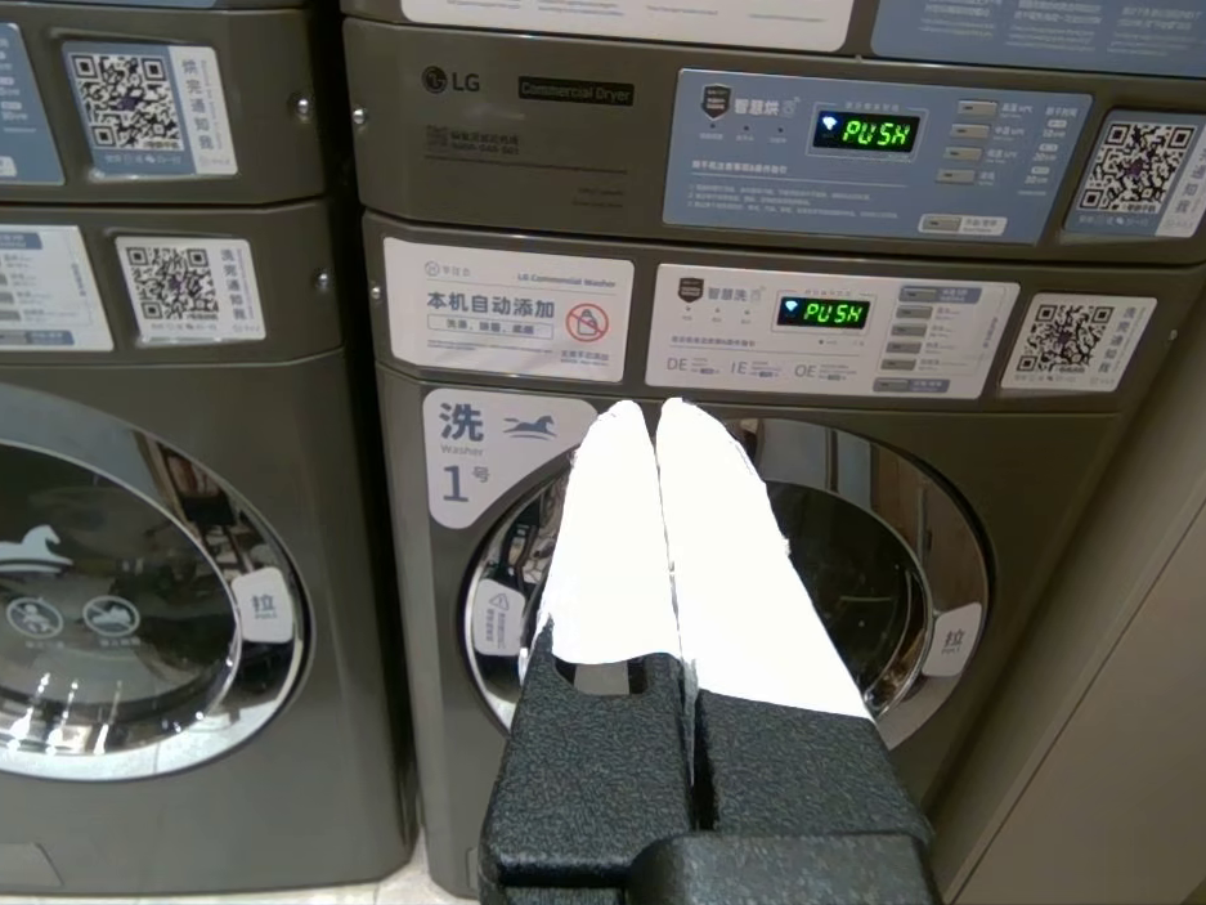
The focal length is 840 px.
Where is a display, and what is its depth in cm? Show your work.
Location: (846, 130)
Edge pixels: (814, 129), (916, 135)
Size in pixels = √((916 - 814)² + (135 - 129)²) = 102 px
Actual size ≈ 6.8 cm
Distance from the camera = focal length × actual size / size in pixels = 840 × 6.8 / 102 = 56.0 cm
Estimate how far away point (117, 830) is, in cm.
103.1
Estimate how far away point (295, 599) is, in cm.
83.7
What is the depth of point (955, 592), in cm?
80.6
